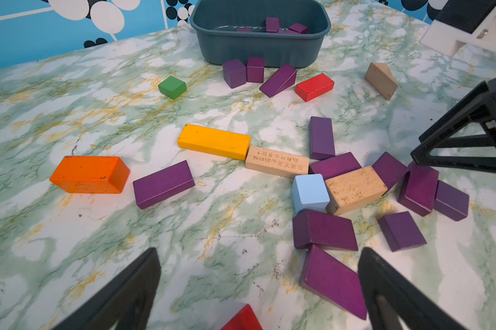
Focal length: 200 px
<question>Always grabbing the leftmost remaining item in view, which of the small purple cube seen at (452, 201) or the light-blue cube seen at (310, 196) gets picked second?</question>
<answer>the small purple cube</answer>
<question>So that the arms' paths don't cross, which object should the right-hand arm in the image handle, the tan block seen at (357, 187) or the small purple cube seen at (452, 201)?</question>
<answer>the small purple cube</answer>
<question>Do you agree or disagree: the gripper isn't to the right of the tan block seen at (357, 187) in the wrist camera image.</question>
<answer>agree</answer>
